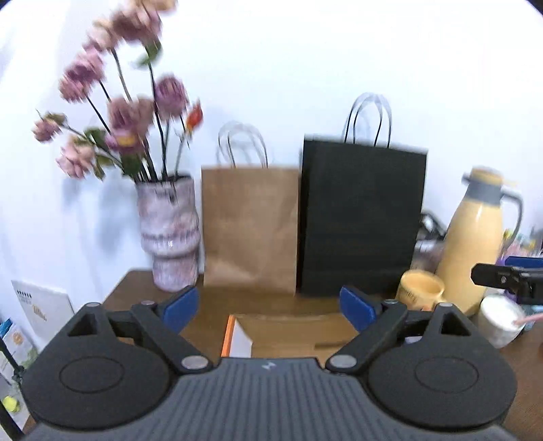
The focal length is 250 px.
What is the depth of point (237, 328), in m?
0.349
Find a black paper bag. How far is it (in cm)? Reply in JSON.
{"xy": [360, 192], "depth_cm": 45.8}
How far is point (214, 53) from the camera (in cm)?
45.3
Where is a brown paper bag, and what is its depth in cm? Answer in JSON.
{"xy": [249, 206], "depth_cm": 51.3}
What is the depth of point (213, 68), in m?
0.465
